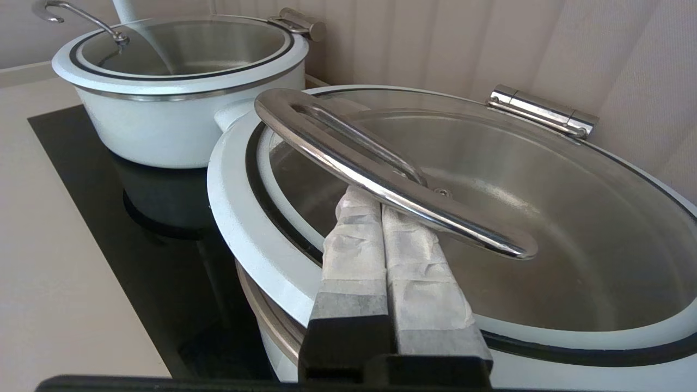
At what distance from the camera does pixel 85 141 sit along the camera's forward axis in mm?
534

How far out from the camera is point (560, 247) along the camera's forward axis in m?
0.29

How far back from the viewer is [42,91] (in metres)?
0.68

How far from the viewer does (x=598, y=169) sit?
0.966 ft

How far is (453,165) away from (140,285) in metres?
0.34

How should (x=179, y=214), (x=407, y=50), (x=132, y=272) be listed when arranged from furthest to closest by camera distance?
1. (x=407, y=50)
2. (x=179, y=214)
3. (x=132, y=272)

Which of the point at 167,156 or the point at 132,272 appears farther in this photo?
the point at 167,156

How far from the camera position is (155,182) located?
0.46 meters

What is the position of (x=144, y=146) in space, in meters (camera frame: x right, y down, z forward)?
(-0.274, -0.067, 0.459)

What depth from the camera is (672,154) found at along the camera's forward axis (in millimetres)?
348

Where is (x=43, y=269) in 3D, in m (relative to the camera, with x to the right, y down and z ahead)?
(-0.311, 0.073, 0.349)

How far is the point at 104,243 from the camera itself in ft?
1.24

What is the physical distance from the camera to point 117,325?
30.5 centimetres

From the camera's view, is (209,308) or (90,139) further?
(90,139)

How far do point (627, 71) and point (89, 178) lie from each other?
648 mm

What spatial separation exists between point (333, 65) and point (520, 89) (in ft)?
1.18

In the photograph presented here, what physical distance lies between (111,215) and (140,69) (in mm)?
276

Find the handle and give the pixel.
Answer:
(381,174)
